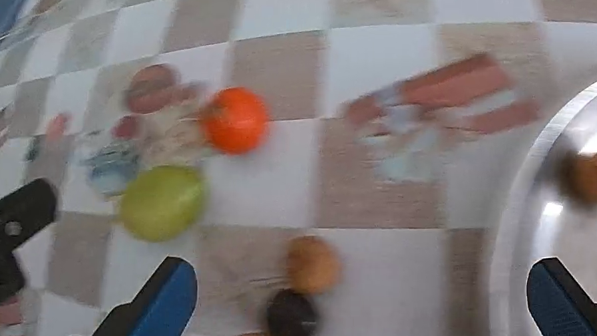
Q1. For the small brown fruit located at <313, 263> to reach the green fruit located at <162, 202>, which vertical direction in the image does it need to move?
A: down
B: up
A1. B

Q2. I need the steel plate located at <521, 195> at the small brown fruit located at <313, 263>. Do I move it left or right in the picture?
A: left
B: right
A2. A

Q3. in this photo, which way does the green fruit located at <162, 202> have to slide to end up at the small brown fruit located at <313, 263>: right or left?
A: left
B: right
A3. B

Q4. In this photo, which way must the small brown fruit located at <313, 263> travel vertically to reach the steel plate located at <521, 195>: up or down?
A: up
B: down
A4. A

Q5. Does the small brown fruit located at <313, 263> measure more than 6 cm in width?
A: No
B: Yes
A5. A

